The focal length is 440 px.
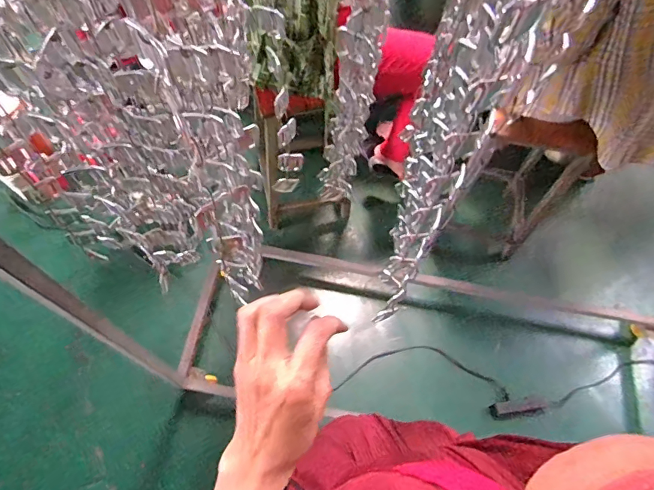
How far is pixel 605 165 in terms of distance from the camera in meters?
1.08

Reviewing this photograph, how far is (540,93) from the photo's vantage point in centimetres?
108.3

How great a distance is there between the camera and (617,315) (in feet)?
5.01

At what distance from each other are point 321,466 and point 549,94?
39.09 inches

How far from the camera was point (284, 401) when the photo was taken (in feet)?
0.97

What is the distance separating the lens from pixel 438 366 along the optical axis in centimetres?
148.7

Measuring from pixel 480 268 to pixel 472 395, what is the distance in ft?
1.41

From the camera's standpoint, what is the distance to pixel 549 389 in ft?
4.80

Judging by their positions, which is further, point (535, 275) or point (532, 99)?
point (535, 275)

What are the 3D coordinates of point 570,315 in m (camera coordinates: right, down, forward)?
(0.837, 0.242, 1.581)

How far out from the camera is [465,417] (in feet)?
4.77

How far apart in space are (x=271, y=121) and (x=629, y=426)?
1460 millimetres

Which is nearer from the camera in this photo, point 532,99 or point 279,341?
point 279,341

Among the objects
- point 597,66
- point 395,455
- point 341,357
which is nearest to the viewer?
point 395,455

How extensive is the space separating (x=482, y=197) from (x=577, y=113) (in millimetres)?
550

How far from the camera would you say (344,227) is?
1.71m

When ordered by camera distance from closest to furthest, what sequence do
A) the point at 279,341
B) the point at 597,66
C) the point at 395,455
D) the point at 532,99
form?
the point at 279,341
the point at 395,455
the point at 597,66
the point at 532,99

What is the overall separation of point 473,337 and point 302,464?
114.5 centimetres

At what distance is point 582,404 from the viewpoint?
1.47 metres

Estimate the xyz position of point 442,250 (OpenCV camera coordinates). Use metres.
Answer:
(0.404, 0.018, 1.595)

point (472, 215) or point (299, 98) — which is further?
point (472, 215)

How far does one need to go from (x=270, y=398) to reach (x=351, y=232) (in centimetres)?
140.5

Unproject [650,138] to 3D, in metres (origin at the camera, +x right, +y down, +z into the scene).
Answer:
(0.690, -0.228, 0.992)
